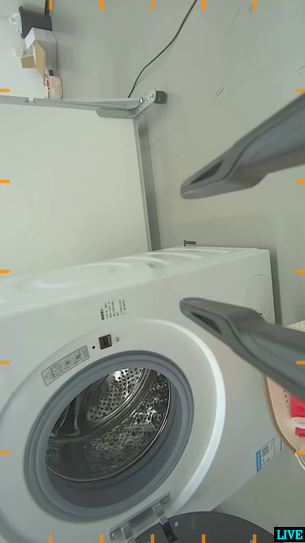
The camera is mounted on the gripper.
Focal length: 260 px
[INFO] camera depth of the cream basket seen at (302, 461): 0.482 m.
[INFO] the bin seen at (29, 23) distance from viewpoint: 2.148 m.
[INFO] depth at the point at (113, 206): 1.011 m.
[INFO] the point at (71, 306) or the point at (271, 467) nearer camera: The point at (71, 306).
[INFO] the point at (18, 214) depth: 0.850 m.
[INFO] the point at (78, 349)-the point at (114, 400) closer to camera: The point at (78, 349).
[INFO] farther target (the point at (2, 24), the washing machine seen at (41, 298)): The point at (2, 24).
